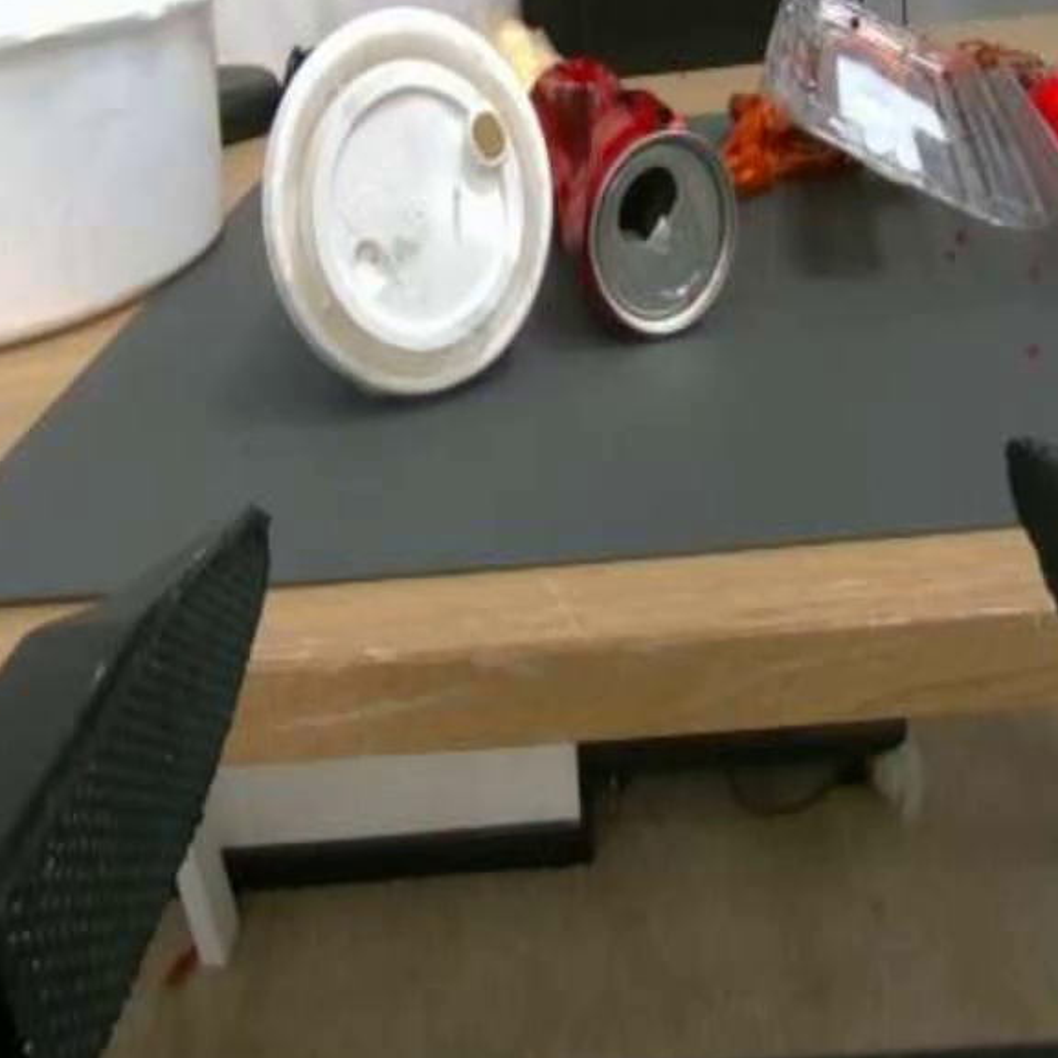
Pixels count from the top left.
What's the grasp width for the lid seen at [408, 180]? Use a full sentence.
From the image, the width of the lid seen at [408, 180] is estimated at 8.7cm.

